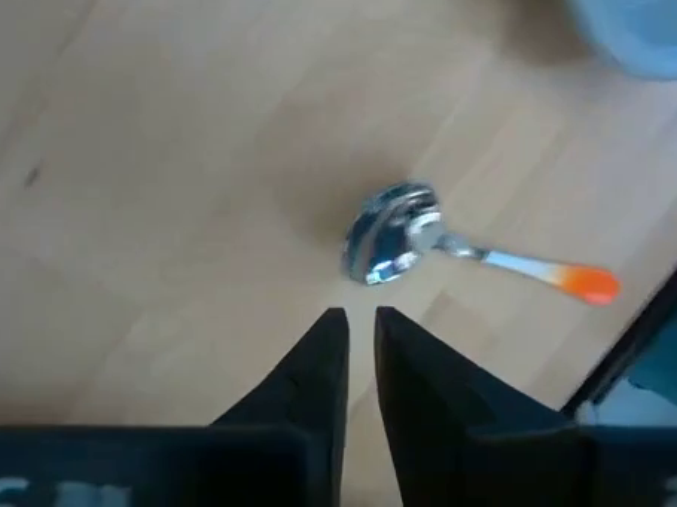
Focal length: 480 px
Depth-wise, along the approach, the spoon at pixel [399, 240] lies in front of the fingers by 4.9 centimetres.
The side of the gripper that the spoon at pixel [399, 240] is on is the right.
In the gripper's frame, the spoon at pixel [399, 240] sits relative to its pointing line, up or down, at 0.4 centimetres up.
